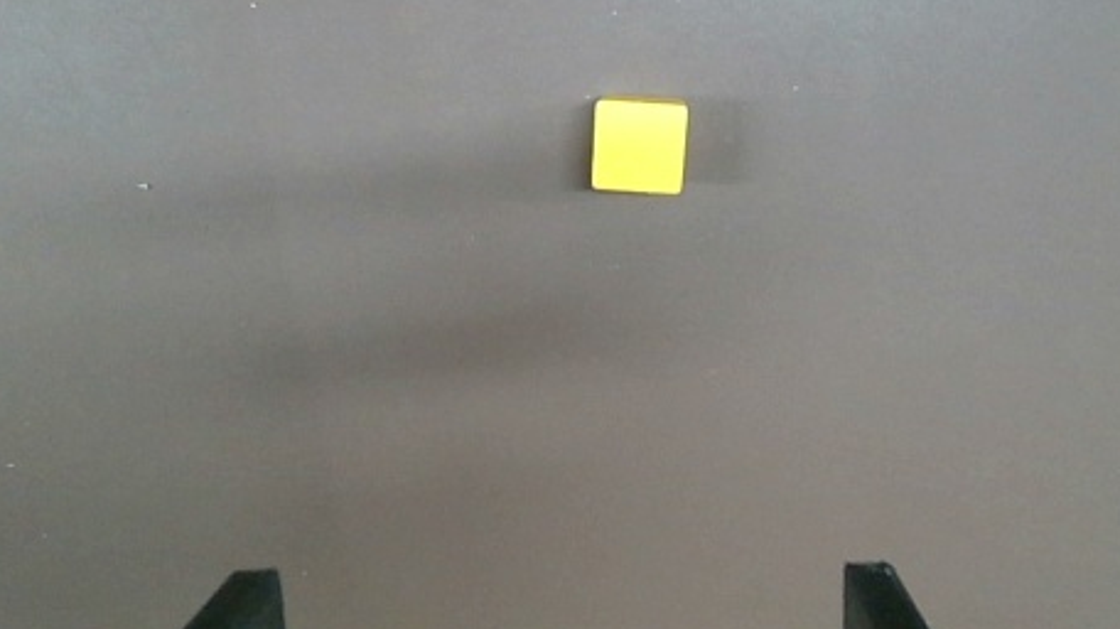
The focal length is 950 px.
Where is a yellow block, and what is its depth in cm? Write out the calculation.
Location: (639, 133)
Edge pixels: (639, 99), (639, 192)
Apparent span = 192 − 99 = 93 px
Actual span ≈ 5.2 cm
Depth = focal length × actual span ÷ apparent span = 950 × 5.2 ÷ 93 = 53.1 cm
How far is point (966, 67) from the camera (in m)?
0.55
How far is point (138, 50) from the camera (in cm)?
56.7
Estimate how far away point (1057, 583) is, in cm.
62.1
